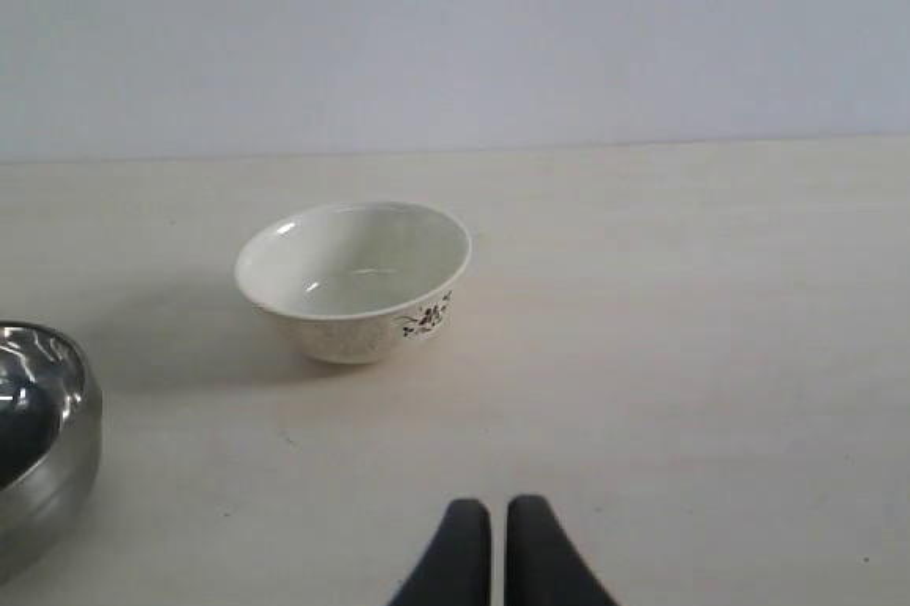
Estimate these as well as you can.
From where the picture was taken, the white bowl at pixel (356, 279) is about 47.3 cm away.
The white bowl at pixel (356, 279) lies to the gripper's left.
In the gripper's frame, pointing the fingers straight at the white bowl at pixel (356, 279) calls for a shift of 8.4 cm to the left and 5.5 cm down.
